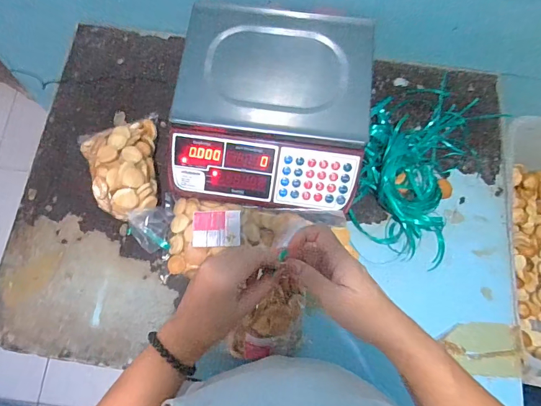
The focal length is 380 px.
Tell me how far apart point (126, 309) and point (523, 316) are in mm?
800

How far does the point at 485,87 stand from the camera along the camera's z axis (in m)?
0.753

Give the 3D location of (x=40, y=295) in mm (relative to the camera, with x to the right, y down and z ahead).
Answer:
(-363, 146, 557)

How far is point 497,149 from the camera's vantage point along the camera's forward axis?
2.314ft

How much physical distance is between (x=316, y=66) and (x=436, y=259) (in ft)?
1.189

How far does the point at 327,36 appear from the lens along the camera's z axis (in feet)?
2.043

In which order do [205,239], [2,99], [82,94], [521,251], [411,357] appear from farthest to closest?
[2,99] → [521,251] → [82,94] → [205,239] → [411,357]

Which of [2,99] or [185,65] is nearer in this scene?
[185,65]

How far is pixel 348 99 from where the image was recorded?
592mm

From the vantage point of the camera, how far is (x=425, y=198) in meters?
0.640

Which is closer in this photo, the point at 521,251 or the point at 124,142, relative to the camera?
the point at 124,142

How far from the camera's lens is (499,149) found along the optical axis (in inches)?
27.85

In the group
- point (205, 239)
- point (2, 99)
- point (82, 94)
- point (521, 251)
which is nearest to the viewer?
point (205, 239)

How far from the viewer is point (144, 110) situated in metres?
0.676

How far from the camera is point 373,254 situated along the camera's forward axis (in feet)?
2.068

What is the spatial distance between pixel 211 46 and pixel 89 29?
30.9cm

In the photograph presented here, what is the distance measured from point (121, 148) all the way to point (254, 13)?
0.310 meters

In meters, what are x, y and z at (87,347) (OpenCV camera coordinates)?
(-0.277, 0.218, 0.537)

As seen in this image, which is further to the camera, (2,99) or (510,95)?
(2,99)

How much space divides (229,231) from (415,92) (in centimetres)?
43.0

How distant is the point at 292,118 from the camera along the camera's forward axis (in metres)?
0.597

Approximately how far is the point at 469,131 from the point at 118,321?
2.237ft

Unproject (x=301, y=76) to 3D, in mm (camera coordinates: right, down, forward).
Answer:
(46, -199, 610)
